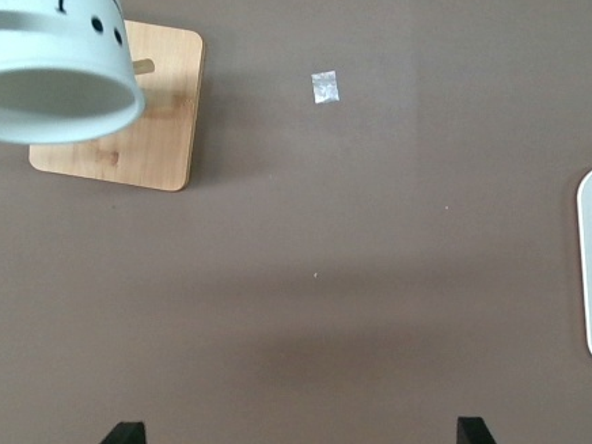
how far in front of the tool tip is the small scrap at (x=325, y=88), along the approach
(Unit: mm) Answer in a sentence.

The small scrap at (x=325, y=88) lies ahead of the gripper tips, along the gripper axis, by 385 mm.

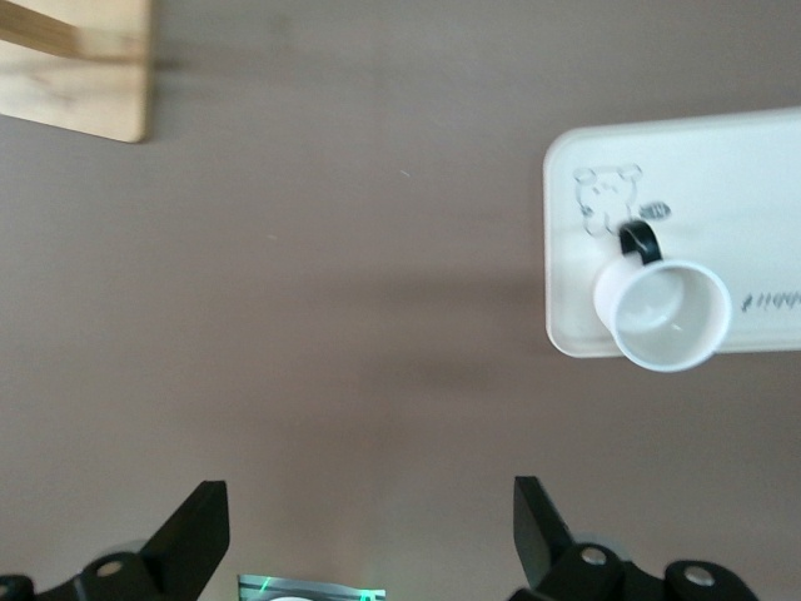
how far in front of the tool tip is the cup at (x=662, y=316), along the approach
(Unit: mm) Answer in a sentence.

The cup at (x=662, y=316) lies ahead of the gripper tips, along the gripper axis, by 322 mm.

